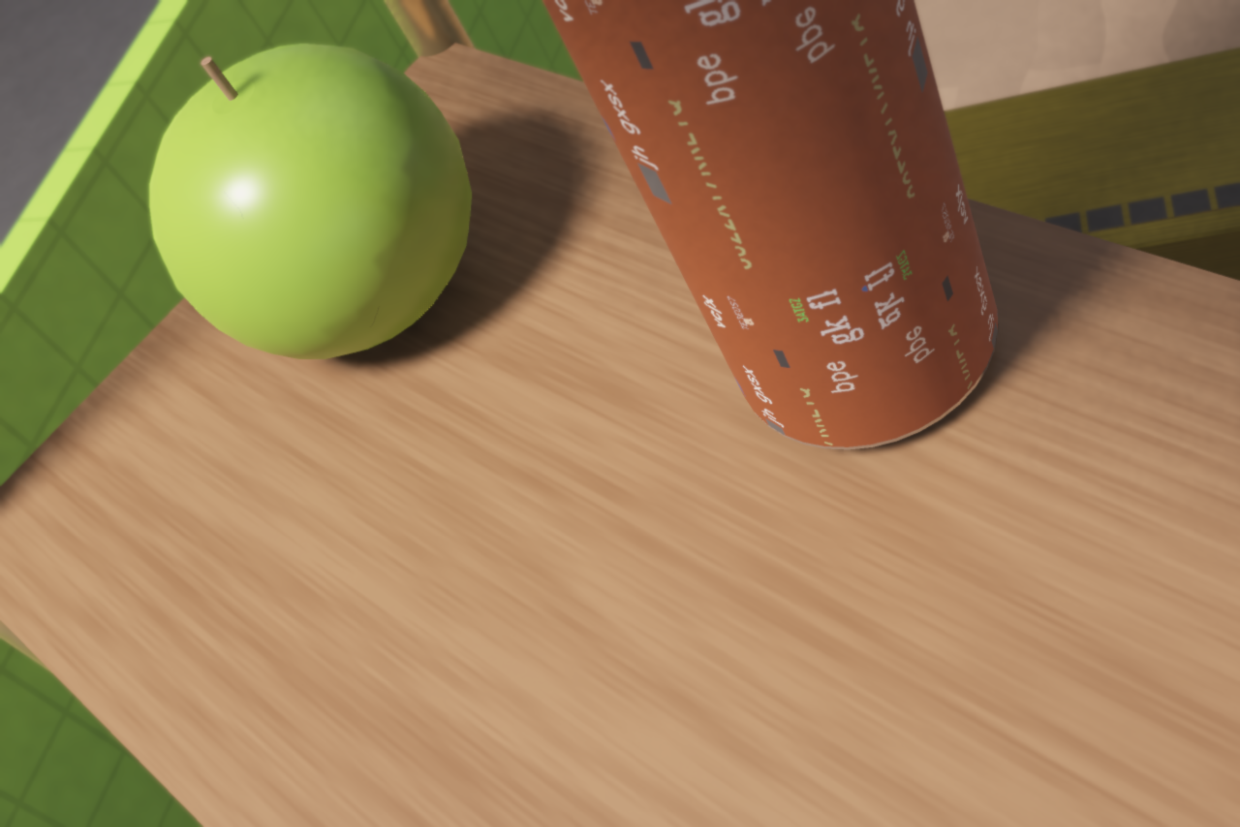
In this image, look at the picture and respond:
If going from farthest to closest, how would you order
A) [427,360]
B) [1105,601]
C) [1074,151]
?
1. [1074,151]
2. [427,360]
3. [1105,601]

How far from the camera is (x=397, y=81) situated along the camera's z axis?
12.60 inches

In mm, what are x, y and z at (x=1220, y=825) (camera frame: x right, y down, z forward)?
(90, 62, 215)

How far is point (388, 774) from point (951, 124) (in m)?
0.57

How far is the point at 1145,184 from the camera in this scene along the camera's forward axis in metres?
0.68

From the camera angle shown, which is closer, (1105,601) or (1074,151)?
(1105,601)

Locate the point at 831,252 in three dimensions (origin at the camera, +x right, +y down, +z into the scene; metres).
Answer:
(0.034, -0.026, 0.232)

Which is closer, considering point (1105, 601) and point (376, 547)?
point (1105, 601)

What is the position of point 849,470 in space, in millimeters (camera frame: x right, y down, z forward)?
(44, 11, 277)

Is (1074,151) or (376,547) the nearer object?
(376,547)

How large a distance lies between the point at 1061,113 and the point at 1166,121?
52 mm

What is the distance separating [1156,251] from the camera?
42.3 cm

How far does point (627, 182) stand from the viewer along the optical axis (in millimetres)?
351

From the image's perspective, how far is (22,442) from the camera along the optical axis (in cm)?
68.5

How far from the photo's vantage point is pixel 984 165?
0.73 meters

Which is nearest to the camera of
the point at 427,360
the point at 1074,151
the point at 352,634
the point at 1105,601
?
the point at 1105,601

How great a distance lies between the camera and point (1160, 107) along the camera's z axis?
705mm

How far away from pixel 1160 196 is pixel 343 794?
532 mm

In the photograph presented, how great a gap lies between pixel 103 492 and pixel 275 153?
108mm

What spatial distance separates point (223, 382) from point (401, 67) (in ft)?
2.06

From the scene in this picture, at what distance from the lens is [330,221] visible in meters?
0.30

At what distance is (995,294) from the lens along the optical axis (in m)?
0.29

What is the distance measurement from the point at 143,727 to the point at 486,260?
13.4 centimetres
